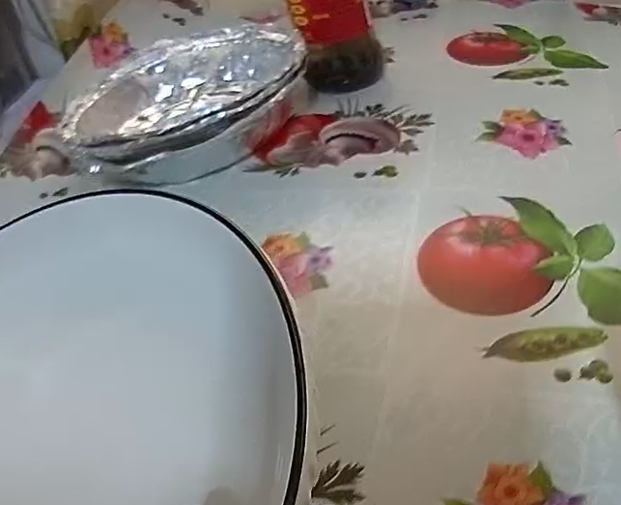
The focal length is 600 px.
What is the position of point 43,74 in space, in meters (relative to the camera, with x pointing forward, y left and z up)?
(0.692, 0.331, 0.244)

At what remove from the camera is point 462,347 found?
0.823 feet

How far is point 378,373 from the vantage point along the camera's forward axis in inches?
9.82

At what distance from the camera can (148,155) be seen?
34.3 cm

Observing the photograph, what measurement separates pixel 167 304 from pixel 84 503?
61 mm

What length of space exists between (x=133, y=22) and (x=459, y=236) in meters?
0.410

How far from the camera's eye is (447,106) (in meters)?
0.397

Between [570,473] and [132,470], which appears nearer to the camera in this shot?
[132,470]

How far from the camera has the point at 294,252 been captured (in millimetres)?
318

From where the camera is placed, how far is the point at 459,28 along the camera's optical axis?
1.623ft

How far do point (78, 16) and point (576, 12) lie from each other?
46.2cm

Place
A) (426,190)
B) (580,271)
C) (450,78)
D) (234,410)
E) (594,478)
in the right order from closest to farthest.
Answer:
(234,410) < (594,478) < (580,271) < (426,190) < (450,78)

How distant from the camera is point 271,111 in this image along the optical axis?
14.59 inches

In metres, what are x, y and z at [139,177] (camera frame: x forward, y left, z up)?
(0.387, 0.112, 0.053)

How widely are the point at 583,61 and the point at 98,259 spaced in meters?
0.404

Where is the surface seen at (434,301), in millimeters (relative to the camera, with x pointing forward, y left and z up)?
(273, -58, -21)

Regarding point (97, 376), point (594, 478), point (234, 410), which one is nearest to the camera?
point (234, 410)

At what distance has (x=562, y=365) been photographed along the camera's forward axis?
0.765 feet

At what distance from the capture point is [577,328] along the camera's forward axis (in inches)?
9.66

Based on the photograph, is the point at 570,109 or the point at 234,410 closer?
the point at 234,410

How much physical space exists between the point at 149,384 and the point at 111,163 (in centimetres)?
23.8

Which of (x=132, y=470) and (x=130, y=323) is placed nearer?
(x=132, y=470)
